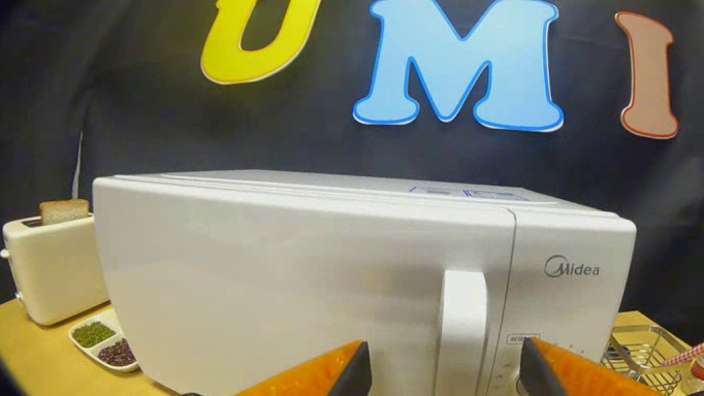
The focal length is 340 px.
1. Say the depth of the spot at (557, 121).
approximately 43 cm
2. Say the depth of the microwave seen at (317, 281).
approximately 17 cm
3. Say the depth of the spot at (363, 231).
approximately 16 cm
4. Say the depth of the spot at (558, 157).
approximately 44 cm
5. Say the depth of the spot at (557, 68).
approximately 43 cm
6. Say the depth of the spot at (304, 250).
approximately 17 cm
